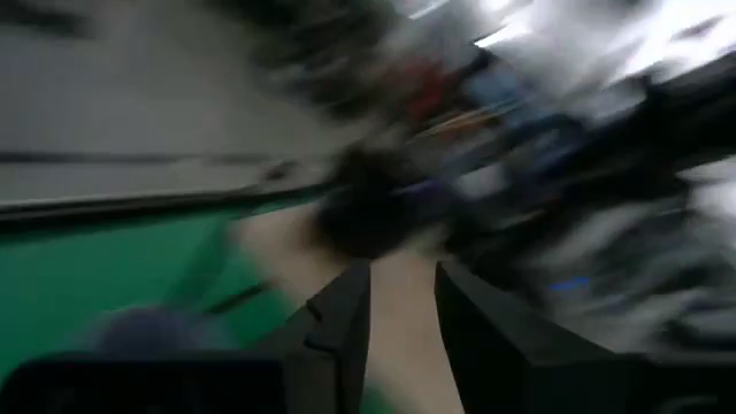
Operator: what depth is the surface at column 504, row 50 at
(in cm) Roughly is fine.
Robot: 205 centimetres.
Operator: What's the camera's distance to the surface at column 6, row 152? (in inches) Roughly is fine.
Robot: 45 inches.
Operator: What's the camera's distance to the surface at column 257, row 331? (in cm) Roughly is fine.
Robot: 37 centimetres.
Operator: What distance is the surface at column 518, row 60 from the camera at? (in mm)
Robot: 2017 millimetres.
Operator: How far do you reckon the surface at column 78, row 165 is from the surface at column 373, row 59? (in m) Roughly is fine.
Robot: 1.70 metres.
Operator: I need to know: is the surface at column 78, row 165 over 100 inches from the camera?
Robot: No.
